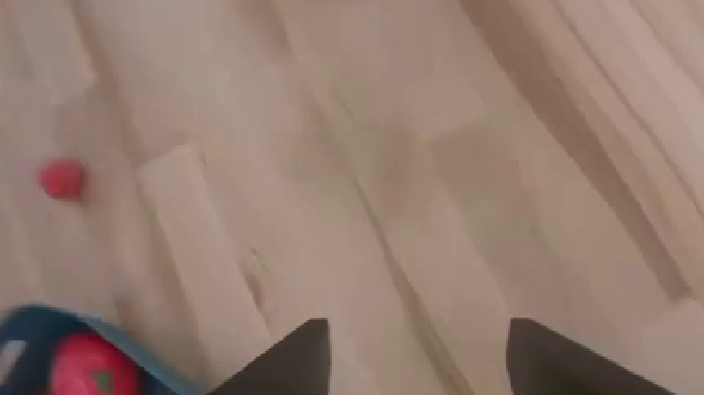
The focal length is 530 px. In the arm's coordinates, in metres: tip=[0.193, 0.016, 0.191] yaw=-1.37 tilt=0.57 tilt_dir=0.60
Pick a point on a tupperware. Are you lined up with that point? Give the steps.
Tupperware: at (5, 376)
Spot straight below the gripper: (479, 334)
Offset right in the picture ≈ -0.284 m
Offset up in the picture ≈ -0.028 m
Picture right, in the arm's axes = (cos(yaw), sin(yaw)) = (cos(-1.37), sin(-1.37)) = (0.199, -0.980)
Picture up, in the arm's axes = (-sin(yaw), cos(yaw)) = (0.980, 0.199)
Move = offset right × picture right + offset up × picture up = -0.284 × (0.199, -0.980) + (-0.028) × (0.980, 0.199) = (-0.084, 0.273) m
Goal = tip + move = (0.193, 0.016) + (-0.084, 0.273) = (0.109, 0.289) m
Length of the move = √((-0.084)² + 0.273²) = 0.286 m
Lined up (within 0.02 m)? 0.286 ≥ 0.02, so no
